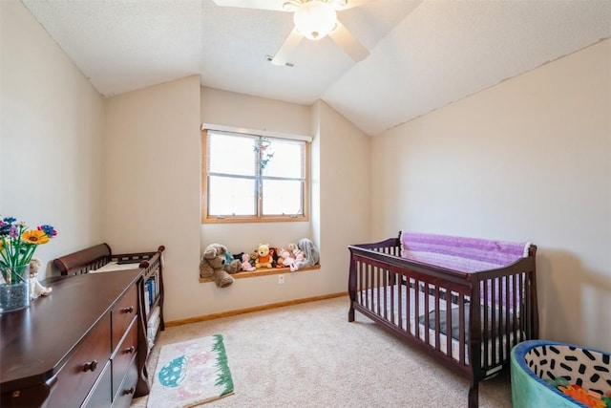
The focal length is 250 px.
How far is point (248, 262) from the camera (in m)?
2.903
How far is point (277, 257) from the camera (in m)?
3.115
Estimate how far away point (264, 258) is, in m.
3.021
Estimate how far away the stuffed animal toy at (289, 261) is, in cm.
307.4
